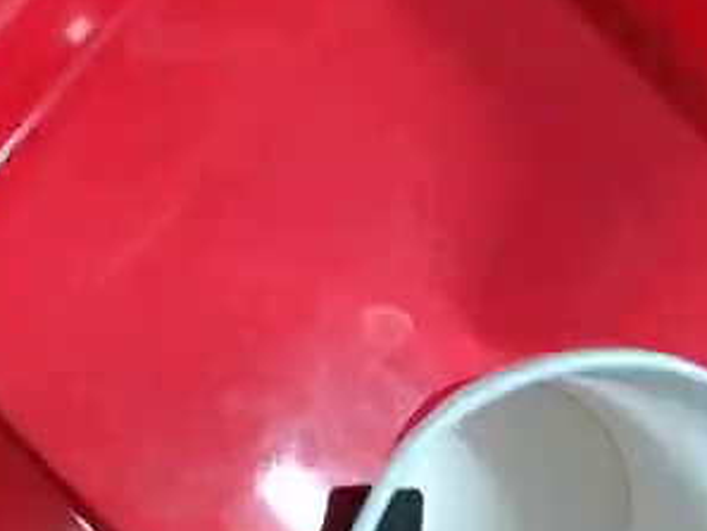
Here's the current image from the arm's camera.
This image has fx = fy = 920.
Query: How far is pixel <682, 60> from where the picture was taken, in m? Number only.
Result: 0.225
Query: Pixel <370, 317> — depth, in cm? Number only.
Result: 25.5
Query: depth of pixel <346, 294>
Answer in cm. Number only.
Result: 25.5
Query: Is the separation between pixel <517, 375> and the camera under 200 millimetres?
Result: yep
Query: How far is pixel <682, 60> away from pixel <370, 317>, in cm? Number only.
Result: 10.7
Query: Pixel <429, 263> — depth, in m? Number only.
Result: 0.249
